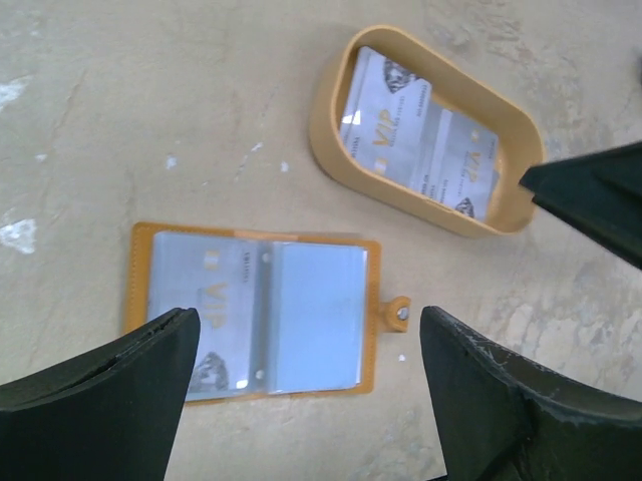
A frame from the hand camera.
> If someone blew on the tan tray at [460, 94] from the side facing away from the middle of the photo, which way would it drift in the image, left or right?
left
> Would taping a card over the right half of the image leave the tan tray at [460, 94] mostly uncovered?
no
